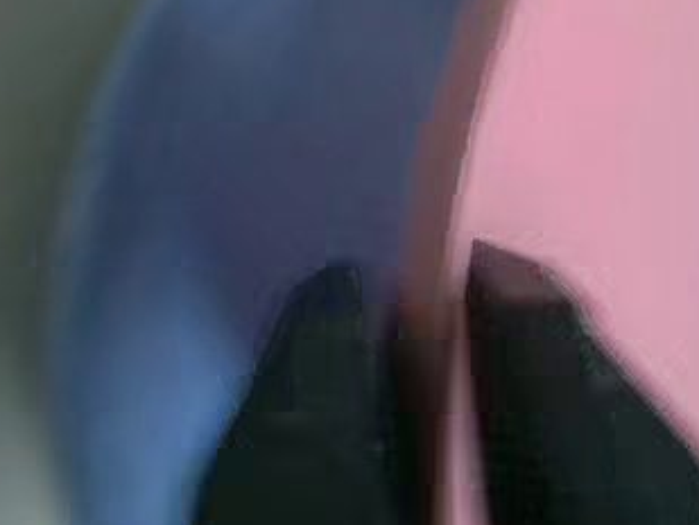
[request] Can you estimate how far the point at (417, 471) is from the point at (611, 98), in centimeters?
[reply] 7.3
[request] Give an estimate of the distance between the point at (301, 446) and the point at (672, 437). I need it in centimeters.
[reply] 2.9
[request] Need depth of the point at (672, 437) from the camera. I need it in centimeters.
[reply] 7.1
